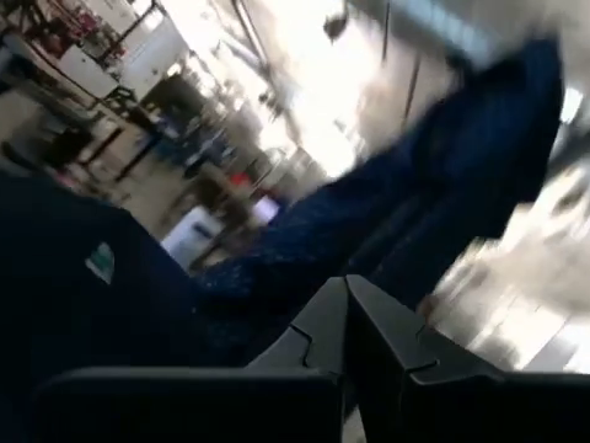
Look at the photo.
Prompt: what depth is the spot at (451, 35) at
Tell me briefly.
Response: Maybe 2577 mm.

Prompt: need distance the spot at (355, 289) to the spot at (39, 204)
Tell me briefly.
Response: 413 mm

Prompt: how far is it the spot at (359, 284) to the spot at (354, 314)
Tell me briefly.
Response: Roughly 12 mm.

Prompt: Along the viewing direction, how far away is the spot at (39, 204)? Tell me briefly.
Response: 405 mm.

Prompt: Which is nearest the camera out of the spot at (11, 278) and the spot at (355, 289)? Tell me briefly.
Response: The spot at (355, 289), by the look of it.

